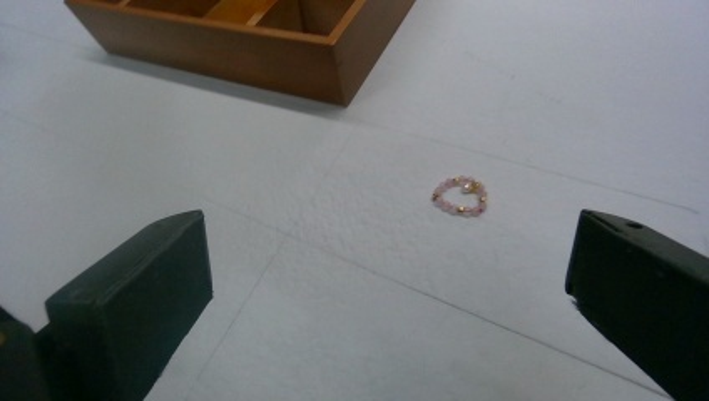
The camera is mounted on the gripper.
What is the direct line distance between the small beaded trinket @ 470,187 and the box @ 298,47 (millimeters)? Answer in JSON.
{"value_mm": 134}

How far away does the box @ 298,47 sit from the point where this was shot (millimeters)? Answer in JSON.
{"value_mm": 224}

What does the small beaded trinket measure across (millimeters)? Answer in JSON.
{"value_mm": 30}

